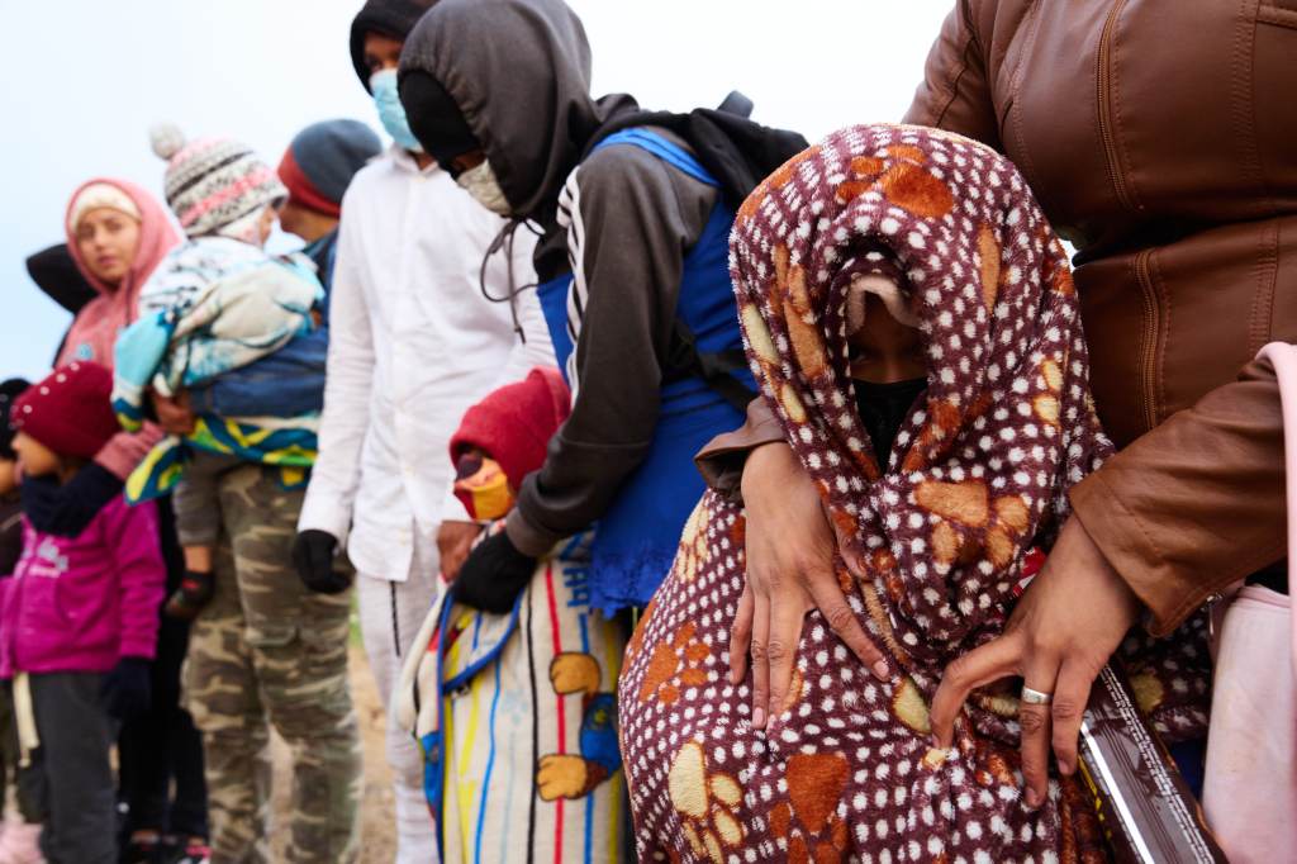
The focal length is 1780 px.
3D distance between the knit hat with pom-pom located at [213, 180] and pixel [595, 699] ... 1.7 m
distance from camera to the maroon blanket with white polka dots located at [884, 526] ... 1.6 m
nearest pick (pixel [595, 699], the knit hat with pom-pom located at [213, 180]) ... pixel [595, 699]
